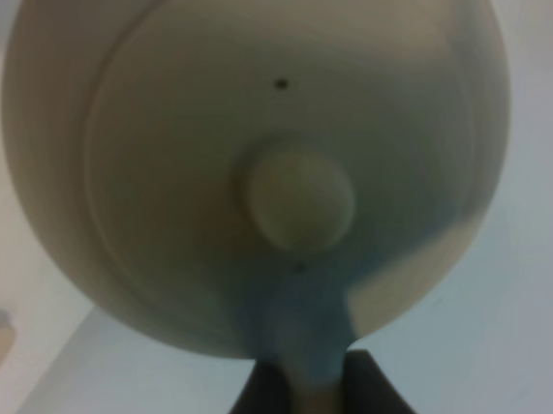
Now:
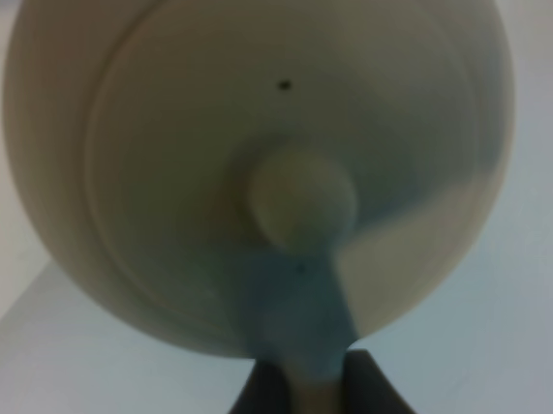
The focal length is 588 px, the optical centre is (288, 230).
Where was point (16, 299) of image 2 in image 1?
[84, 316]
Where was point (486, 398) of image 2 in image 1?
out of view
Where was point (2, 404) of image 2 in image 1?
out of view
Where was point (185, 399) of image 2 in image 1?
hidden
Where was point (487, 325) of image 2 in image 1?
[550, 325]
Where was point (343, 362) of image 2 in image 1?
on the gripper
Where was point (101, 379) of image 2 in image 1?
[165, 391]
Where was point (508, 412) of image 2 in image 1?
out of view
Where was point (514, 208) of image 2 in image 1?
out of view
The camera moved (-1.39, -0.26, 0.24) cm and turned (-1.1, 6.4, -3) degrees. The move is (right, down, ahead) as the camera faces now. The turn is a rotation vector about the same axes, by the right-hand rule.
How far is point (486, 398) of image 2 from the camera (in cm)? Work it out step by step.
Same point in image 1: out of view, so can't triangulate
Depth by eye ≈ 47.9 cm
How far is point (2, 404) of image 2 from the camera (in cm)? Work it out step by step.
Same point in image 1: out of view, so can't triangulate
Depth by eye ≈ 58.7 cm
